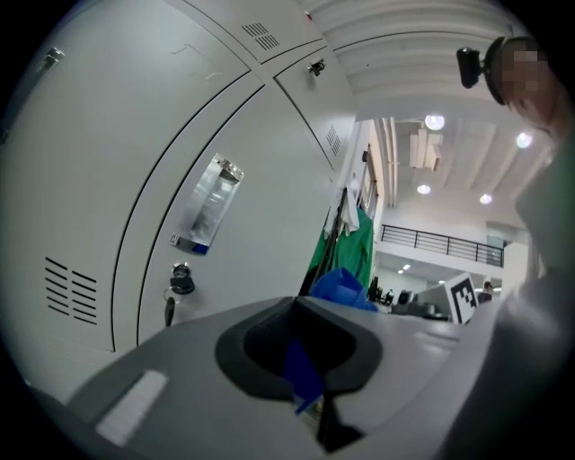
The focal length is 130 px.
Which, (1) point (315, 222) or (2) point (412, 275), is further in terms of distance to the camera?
(2) point (412, 275)

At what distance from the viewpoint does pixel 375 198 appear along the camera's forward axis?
16.517 feet

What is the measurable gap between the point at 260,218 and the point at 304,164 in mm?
140

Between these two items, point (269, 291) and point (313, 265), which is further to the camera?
point (313, 265)

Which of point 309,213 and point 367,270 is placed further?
point 367,270

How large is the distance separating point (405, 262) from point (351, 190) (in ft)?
19.685

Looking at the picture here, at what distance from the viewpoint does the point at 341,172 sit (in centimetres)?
144.6

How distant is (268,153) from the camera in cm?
18.4

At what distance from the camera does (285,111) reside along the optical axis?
0.187m

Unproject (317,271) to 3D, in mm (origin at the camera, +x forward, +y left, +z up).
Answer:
(806, -172, -260)

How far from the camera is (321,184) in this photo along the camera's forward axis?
0.301 meters

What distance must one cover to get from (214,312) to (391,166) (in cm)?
562.0

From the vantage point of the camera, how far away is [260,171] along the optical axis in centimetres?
18.2

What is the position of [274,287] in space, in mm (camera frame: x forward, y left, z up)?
(242, 29, -108)

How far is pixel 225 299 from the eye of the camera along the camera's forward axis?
171mm

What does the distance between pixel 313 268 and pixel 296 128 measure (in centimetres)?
78.9

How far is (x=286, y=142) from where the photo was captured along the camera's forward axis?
0.204 meters
